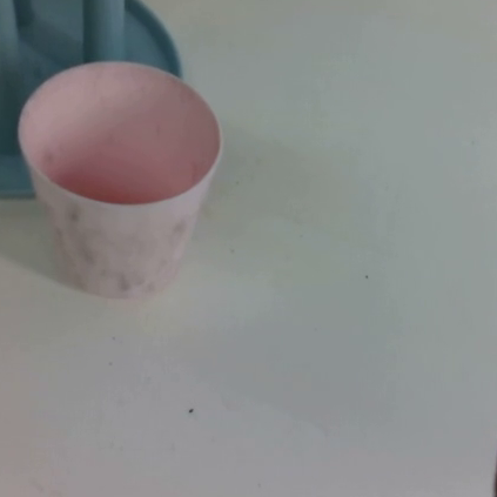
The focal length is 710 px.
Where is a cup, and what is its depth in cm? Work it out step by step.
Position in the image: (121, 141)
Opposite edges: (97, 62), (166, 283)
Size in the image = √((166 − 97)² + (283 − 62)²) = 232 px
Actual size ≈ 10.3 cm
Depth = focal length × actual size ÷ size in the image = 710 × 10.3 ÷ 232 = 31.5 cm
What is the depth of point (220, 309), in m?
0.344
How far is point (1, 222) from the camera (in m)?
0.346
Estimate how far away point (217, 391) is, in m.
0.320
